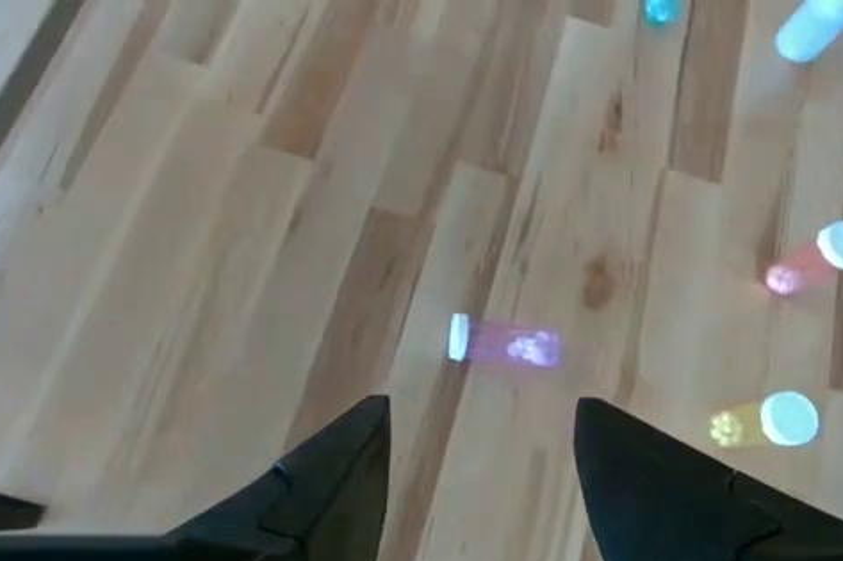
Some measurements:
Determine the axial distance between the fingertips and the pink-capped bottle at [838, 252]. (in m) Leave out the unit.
0.217
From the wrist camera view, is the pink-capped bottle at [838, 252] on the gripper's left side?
No
